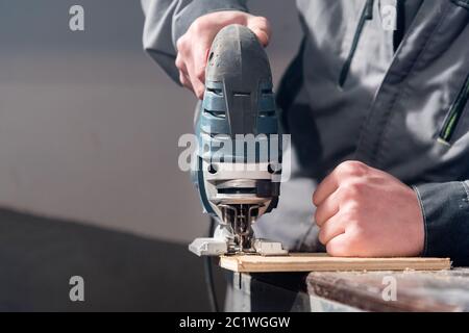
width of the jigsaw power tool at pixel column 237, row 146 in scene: 7.2 centimetres.
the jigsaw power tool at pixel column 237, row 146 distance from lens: 105.7 centimetres.
